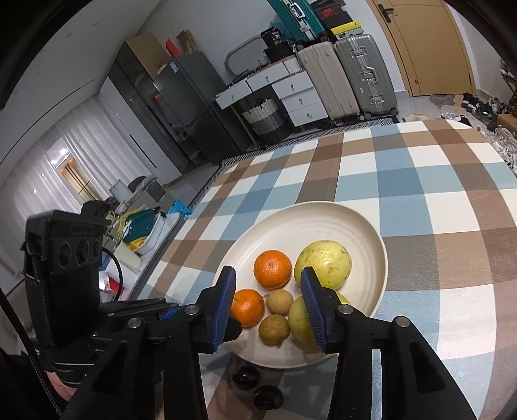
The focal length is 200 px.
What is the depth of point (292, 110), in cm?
177.8
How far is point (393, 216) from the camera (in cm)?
20.7
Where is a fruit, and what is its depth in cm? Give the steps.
Location: (273, 268)
Edges: (258, 255), (286, 283)
Size in pixels = sqrt((286 - 258)^2 + (283 - 255)^2) = 40 px
Physical size ≈ 4.3 cm
Depth = focal length * physical size / size in pixels = 200 * 4.3 / 40 = 21.5 cm
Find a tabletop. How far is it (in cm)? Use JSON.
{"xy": [420, 194], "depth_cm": 20.3}
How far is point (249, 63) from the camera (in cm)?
174.5
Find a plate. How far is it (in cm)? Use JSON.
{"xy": [323, 223], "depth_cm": 24.7}
